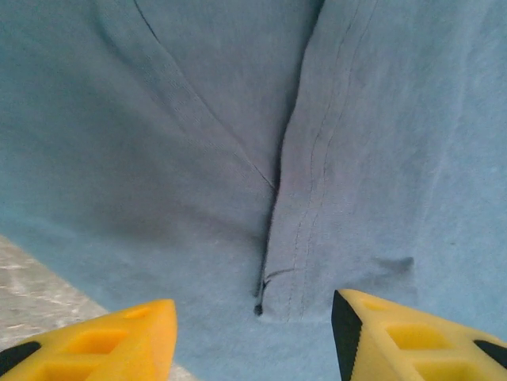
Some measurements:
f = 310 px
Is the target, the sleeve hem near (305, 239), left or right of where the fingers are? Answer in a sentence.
In the photo, the sleeve hem near (305, 239) is found to the right of the gripper.
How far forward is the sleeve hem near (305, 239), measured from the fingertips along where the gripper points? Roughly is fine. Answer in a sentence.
Counting only the direction the gripper points, the sleeve hem near (305, 239) is ahead of the jaw tips by 5 cm.
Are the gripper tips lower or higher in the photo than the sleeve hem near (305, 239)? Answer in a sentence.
The gripper tips are lower in the photo.
